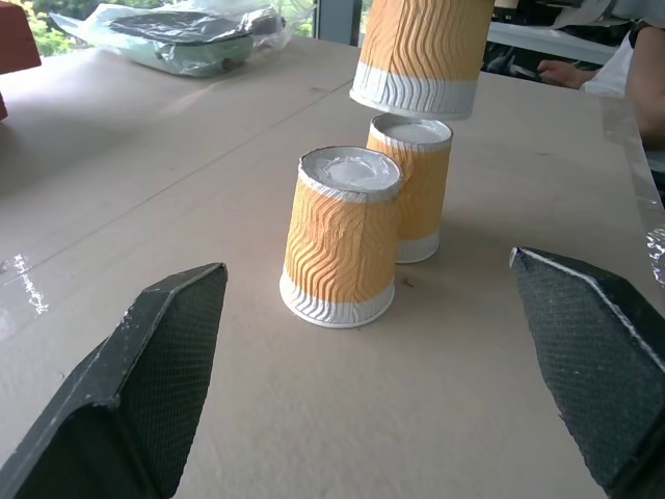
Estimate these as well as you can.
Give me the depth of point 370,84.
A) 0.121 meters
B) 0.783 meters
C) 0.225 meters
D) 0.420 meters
C)
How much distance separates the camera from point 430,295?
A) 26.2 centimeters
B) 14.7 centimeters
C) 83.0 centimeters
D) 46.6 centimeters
A)
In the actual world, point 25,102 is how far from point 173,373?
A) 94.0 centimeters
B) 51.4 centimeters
B)
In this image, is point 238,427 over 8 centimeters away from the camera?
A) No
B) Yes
B)
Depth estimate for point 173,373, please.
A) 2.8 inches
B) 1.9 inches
A)
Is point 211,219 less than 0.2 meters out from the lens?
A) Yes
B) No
B)
